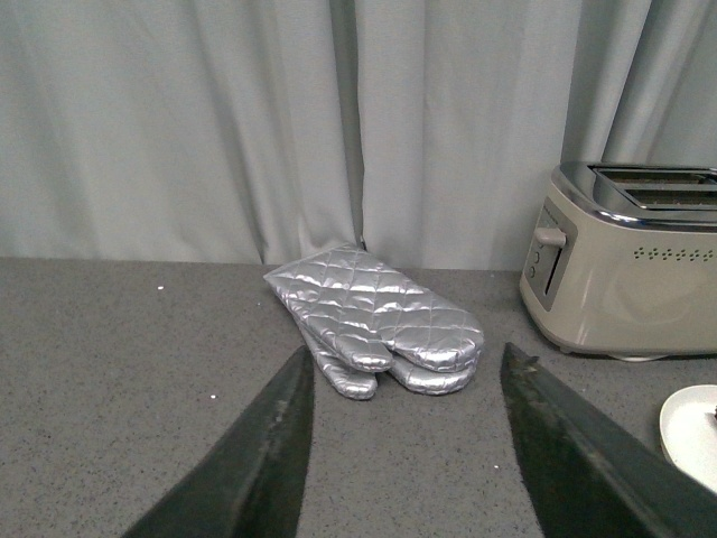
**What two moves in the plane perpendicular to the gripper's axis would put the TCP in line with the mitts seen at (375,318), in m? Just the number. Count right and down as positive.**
0.011, 0.242

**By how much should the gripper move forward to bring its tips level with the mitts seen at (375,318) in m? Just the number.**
0.355

